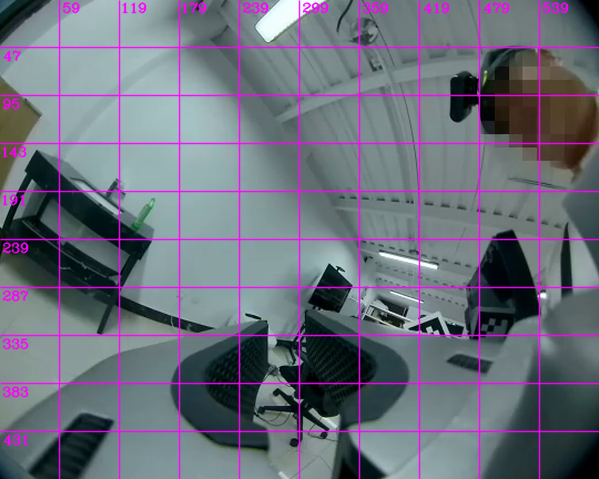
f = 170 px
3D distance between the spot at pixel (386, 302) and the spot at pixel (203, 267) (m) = 5.46
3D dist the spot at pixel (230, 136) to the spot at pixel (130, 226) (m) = 1.28
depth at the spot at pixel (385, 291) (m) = 4.95
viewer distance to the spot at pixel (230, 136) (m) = 1.47
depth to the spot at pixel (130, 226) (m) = 0.74
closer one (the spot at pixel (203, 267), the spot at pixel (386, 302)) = spot at pixel (203, 267)
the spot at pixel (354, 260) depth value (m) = 4.14
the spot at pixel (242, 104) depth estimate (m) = 1.46
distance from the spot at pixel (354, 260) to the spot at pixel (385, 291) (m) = 1.92
